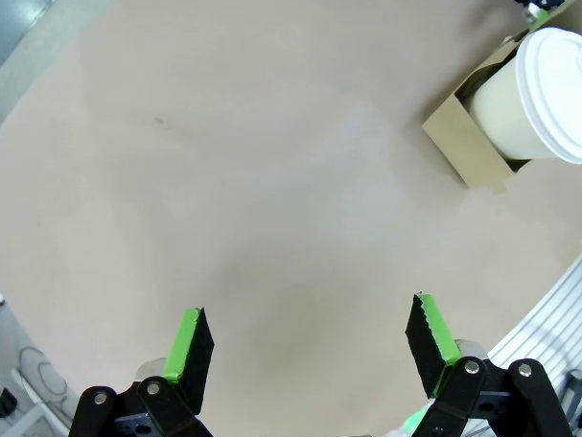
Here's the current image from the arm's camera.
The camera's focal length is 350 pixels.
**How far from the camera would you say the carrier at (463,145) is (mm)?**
291 mm

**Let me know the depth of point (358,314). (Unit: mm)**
343 mm

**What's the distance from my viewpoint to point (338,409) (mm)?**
351 mm

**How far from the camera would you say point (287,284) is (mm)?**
342 mm

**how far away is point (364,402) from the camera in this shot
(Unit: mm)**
350 mm

